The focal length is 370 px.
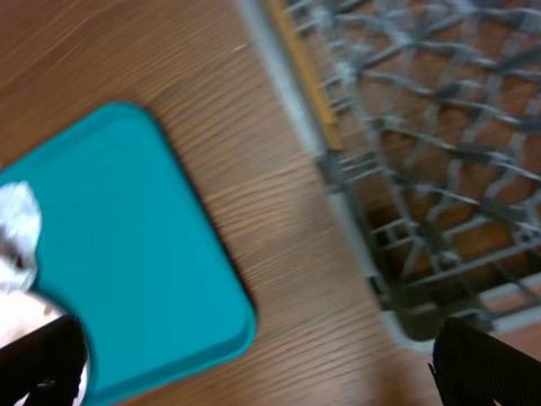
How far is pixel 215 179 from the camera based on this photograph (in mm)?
380

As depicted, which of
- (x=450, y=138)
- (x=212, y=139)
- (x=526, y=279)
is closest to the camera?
(x=526, y=279)

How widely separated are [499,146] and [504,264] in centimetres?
10.5

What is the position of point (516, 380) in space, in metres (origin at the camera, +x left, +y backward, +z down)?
(-0.045, -0.068, 0.032)

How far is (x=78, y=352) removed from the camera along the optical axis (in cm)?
9.2

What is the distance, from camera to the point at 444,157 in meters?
0.333

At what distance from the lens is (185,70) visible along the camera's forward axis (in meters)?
0.363

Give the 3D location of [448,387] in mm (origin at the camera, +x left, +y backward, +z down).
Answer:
(-44, -91, 45)

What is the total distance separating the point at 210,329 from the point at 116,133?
24.0 centimetres

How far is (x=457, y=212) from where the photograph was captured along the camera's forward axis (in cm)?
33.8

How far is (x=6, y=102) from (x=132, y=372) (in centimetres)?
35.2

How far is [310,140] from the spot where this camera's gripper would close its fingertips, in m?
0.182

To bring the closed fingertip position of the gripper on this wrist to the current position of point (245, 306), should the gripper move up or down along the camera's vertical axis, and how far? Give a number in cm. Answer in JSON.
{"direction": "down", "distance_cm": 7.7}

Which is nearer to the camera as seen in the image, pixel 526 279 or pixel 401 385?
pixel 526 279

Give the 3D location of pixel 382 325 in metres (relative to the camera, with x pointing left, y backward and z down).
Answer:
(-0.114, -0.378, 0.125)

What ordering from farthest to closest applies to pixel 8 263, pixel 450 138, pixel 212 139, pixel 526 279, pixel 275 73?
1. pixel 8 263
2. pixel 212 139
3. pixel 450 138
4. pixel 526 279
5. pixel 275 73

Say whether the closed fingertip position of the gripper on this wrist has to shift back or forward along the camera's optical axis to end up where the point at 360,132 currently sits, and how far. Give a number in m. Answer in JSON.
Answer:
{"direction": "forward", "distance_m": 0.245}

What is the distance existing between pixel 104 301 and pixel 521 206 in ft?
1.463

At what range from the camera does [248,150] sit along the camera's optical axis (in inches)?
14.50

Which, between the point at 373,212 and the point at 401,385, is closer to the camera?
the point at 373,212

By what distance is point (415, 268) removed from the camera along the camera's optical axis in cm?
35.0

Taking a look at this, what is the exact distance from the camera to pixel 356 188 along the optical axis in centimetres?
34.8

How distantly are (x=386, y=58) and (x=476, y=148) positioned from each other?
0.370 feet

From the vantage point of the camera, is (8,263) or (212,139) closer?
(212,139)

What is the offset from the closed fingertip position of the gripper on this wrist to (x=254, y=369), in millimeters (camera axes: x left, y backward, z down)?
(15, -319, 154)

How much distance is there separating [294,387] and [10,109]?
451mm

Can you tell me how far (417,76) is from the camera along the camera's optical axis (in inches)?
12.76
